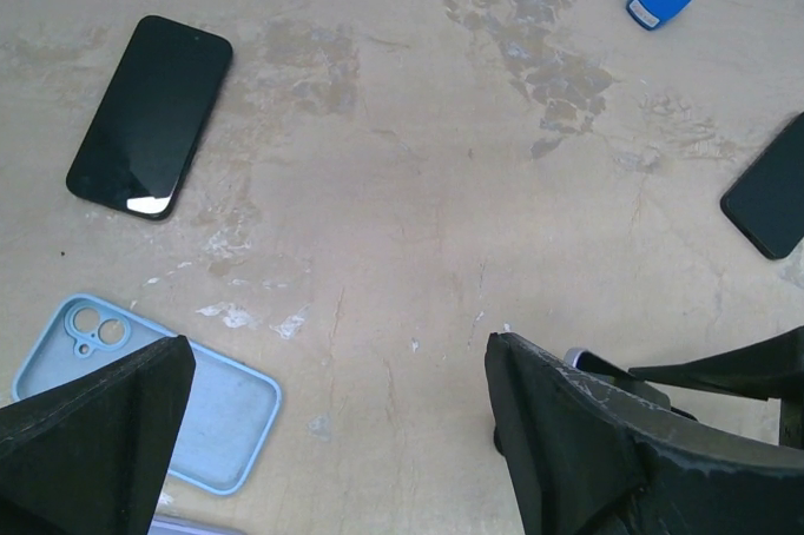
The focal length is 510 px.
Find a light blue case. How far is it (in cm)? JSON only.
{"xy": [236, 396], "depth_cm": 32.6}
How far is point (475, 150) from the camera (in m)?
0.40
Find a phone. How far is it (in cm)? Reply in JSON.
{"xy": [132, 163], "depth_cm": 34.3}
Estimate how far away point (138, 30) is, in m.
0.36
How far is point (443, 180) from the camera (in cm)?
38.8
